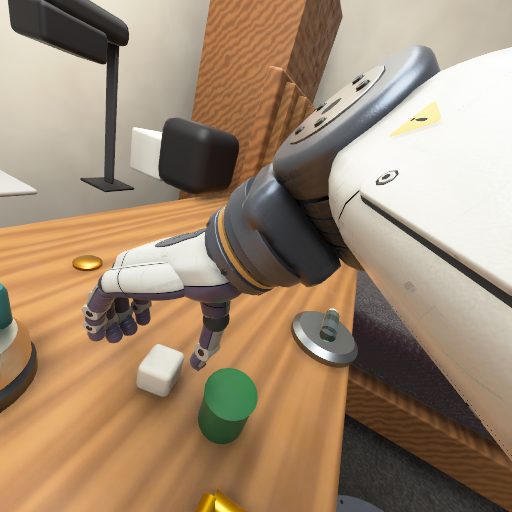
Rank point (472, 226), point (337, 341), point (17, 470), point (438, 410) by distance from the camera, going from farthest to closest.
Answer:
1. point (438, 410)
2. point (337, 341)
3. point (17, 470)
4. point (472, 226)

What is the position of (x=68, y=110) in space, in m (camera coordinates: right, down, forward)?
(-0.819, -0.636, 1.073)

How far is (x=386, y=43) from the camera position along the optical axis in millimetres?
1473

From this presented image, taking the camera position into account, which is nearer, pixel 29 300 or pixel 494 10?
pixel 29 300

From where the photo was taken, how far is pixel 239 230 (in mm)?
118

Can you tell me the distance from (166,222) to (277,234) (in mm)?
562

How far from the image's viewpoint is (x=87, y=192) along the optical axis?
130.6 centimetres

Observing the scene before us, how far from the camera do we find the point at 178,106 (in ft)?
5.261

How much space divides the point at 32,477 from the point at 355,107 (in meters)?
0.299

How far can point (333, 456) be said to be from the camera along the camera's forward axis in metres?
0.249

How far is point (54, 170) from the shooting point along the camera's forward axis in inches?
44.24

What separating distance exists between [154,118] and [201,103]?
1.371 feet

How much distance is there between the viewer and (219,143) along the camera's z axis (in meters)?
0.828

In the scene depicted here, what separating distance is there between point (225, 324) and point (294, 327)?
21.3 cm

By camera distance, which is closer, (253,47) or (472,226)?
(472,226)

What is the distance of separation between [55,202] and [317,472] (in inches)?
58.08

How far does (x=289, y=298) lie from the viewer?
480mm

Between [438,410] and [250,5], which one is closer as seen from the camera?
[438,410]

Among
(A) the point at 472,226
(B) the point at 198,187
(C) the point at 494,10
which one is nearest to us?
(A) the point at 472,226

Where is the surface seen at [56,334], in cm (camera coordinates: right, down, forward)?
(-22.4, 8.8, 27.6)

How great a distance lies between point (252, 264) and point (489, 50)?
81.02 inches

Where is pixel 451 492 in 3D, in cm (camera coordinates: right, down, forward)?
(77.5, 93.8, 97.4)

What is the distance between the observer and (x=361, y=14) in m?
1.477
